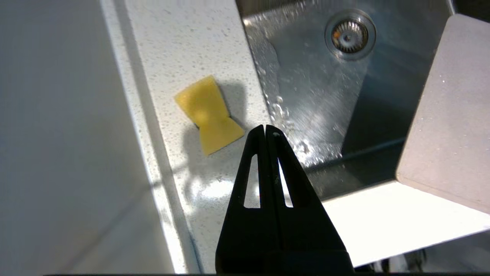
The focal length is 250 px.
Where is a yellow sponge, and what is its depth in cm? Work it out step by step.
Location: (200, 101)
Edges: (191, 84), (225, 145)
Span in the image = √((225 − 191)² + (145 − 84)²) = 70 px
Actual span ≈ 9.5 cm
Distance = focal length × actual span / span in the image = 250 × 9.5 / 70 = 33.9 cm
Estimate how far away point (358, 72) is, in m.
0.582
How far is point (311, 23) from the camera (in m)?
0.591
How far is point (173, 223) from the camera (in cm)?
31.1
